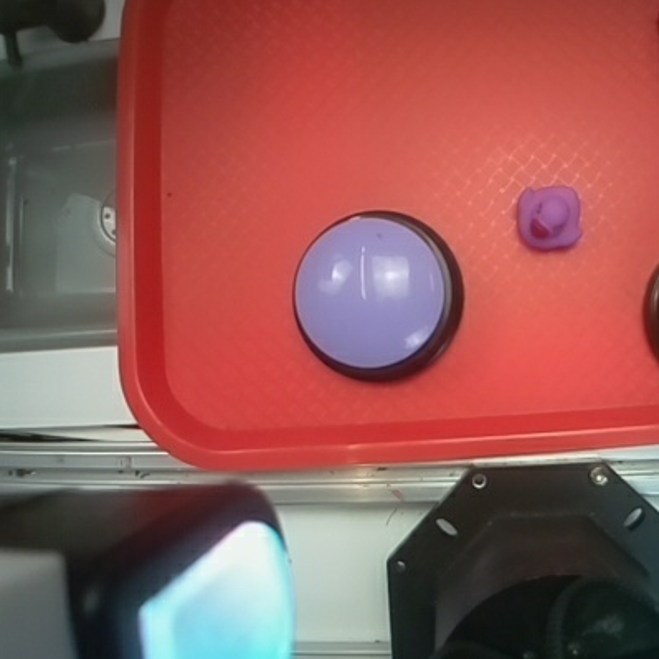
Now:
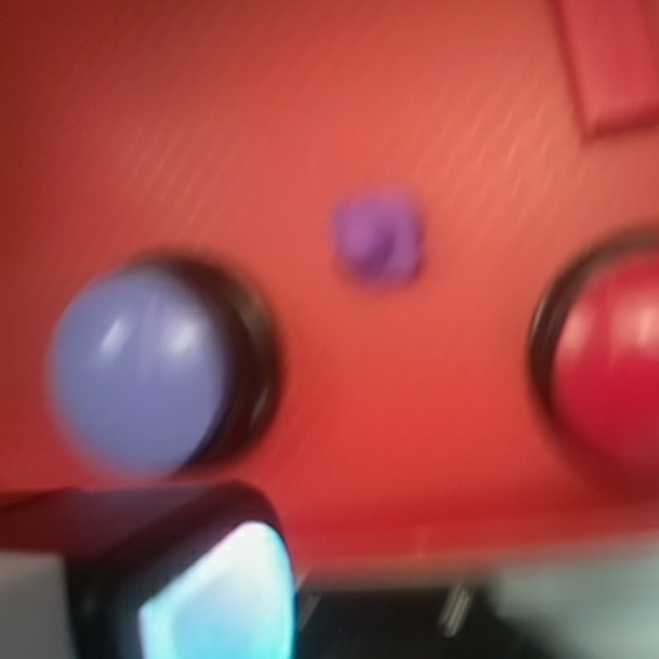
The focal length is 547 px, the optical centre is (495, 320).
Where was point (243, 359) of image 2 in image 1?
[450, 294]
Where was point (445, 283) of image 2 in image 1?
[588, 257]
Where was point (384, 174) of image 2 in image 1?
[551, 178]
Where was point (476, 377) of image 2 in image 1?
[605, 325]
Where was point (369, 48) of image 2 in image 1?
[546, 92]
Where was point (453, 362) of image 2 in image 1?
[590, 314]
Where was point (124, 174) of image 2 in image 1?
[345, 153]
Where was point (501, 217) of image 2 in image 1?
[630, 216]
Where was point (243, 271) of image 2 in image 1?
[438, 235]
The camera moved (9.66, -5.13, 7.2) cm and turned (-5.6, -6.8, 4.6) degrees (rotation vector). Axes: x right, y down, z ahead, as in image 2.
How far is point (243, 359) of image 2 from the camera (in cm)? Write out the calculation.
Same point in image 1: (450, 294)
Lens distortion: small
With the camera's turn undone = (450, 294) rotated by (5.6, 6.8, -4.6) degrees = (511, 241)
Shift in x = 511 - 243 = 268 px
Pixels from centre = 511 - 495 = 16 px
Depth = (focal length * move right - pixels from centre * move ahead) / shift = (547 * 9.66 - 16 * 7.2) / 268 = (5284.02 - 115.2) / 268 = 5168.82 / 268 = 19.3 cm
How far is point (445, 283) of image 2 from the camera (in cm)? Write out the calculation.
Same point in image 1: (588, 257)
Lens distortion: small
With the camera's turn undone = (588, 257) rotated by (5.6, 6.8, -4.6) degrees = (651, 189)
Shift in x = 651 - 445 = 206 px
Pixels from centre = 651 - 495 = 156 px
Depth = (focal length * move right - pixels from centre * move ahead) / shift = (547 * 9.66 - 156 * 7.2) / 206 = (5284.02 - 1123.2) / 206 = 4160.82 / 206 = 20.2 cm
